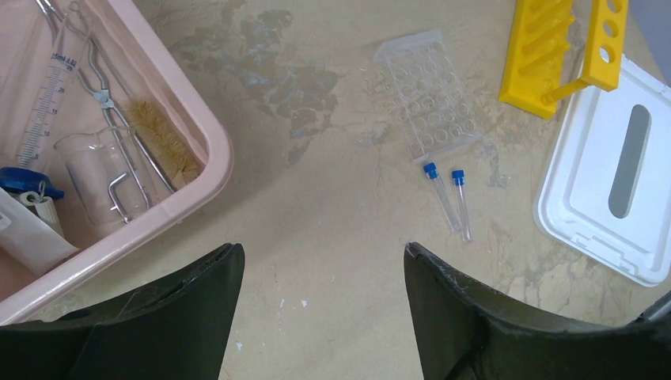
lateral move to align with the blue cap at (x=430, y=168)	11 centimeters right.
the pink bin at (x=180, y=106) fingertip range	13 centimeters.
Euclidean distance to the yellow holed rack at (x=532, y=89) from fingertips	40 centimeters.
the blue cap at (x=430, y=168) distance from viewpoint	38 centimeters.
